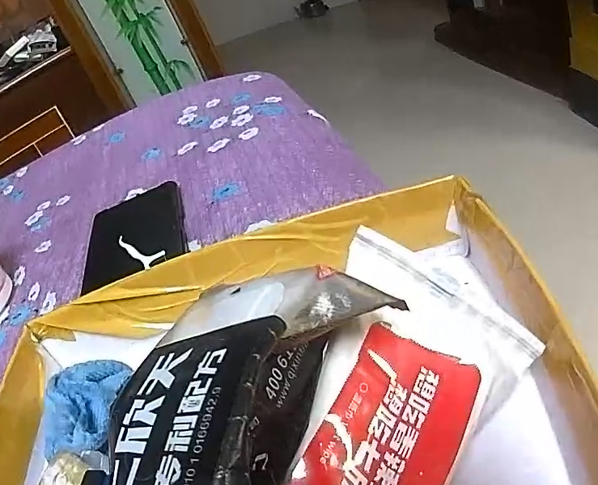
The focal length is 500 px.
How far from pixel column 265, row 314 is pixel column 574, row 424?
Options: 3 cm | 1 cm | 5 cm | 10 cm
=> 10 cm
How far from pixel column 324, row 229 is pixel column 485, row 220?
Options: 13 cm | 7 cm
=> 7 cm
How far from pixel column 220, row 230 is pixel column 328, row 339?
Options: 40 cm | 19 cm | 85 cm
=> 19 cm
What depth does the camera see pixel column 485, row 220 at?
Options: 10 cm | 19 cm
=> 19 cm
What's the distance to pixel column 574, row 424 from the camera position?
Options: 13 cm | 19 cm
=> 13 cm
